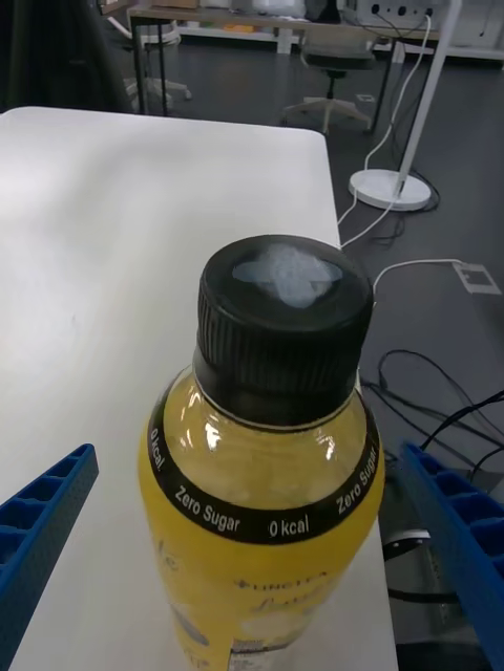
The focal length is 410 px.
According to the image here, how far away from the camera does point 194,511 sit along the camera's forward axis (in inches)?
3.26

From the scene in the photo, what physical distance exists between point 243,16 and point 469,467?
237.1 centimetres

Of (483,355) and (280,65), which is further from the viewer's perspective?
(280,65)

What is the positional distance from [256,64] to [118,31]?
2482 millimetres

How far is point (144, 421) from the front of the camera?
0.291 meters

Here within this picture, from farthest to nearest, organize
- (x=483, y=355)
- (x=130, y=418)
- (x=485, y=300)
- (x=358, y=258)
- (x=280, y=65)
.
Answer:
(x=280, y=65)
(x=358, y=258)
(x=485, y=300)
(x=483, y=355)
(x=130, y=418)

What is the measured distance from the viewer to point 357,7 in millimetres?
2111

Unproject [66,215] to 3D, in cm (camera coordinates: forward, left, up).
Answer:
(49.8, 22.3, 14.8)

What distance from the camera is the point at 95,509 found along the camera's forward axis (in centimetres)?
24.5

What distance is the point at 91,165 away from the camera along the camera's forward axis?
2.012ft

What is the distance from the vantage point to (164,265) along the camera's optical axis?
0.431 meters

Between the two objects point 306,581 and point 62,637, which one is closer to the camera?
point 306,581

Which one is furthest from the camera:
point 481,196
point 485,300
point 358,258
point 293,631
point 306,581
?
point 481,196

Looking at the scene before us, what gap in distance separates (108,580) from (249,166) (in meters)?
0.586

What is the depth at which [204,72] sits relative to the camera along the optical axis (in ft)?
14.251

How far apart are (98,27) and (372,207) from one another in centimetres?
154.7

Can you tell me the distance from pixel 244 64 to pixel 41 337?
5.385m

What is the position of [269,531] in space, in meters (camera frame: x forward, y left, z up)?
(0.081, -0.004, -0.038)

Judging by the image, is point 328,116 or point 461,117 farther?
point 461,117

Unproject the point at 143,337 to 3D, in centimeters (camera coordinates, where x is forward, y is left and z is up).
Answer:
(35.3, 9.1, 0.0)

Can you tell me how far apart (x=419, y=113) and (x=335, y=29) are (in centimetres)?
70.8

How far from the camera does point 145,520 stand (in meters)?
0.241

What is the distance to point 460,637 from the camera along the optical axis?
19.19 inches
